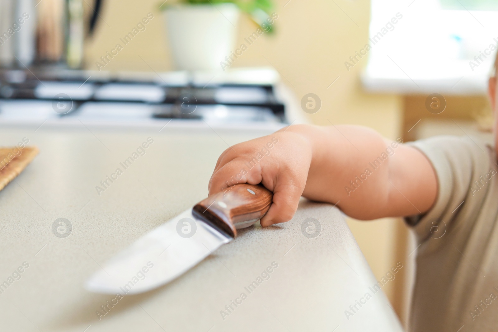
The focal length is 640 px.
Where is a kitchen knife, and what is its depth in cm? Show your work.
Position in the image: (182, 242)
Endpoints: (92, 291), (269, 191)
Apparent size = √((269 − 92)² + (291 − 191)²) = 203 px
Actual size ≈ 19.0 cm
Distance from the camera = focal length × actual size / apparent size = 640 × 19.0 / 203 = 59.9 cm
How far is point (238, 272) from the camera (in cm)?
58.1
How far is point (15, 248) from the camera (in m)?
0.612
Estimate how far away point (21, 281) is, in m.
0.563
